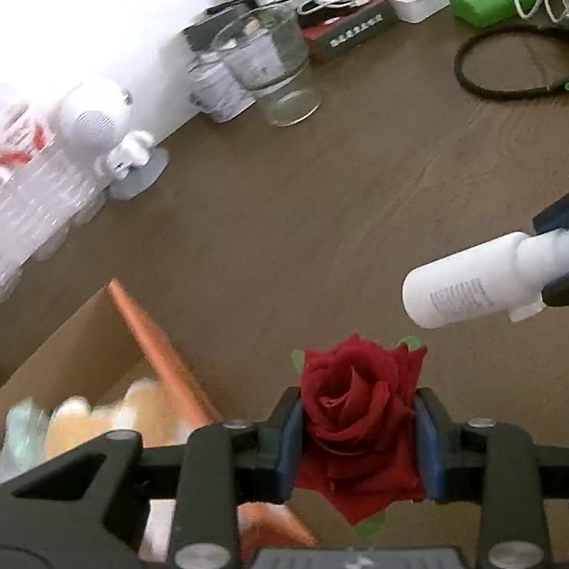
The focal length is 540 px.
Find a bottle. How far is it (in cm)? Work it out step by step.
Position in the image: (507, 272)
Endpoints: (500, 236), (529, 316)
Span in pixels = sqrt((529 - 500)^2 + (316 - 236)^2) = 85 px
Physical span ≈ 3.3 cm
Distance = focal length * physical span / span in pixels = 540 * 3.3 / 85 = 21.0 cm
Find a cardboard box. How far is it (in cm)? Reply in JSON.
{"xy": [109, 346], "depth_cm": 37.6}
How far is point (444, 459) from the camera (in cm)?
10.6
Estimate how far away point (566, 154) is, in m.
0.379
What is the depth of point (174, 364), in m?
0.330
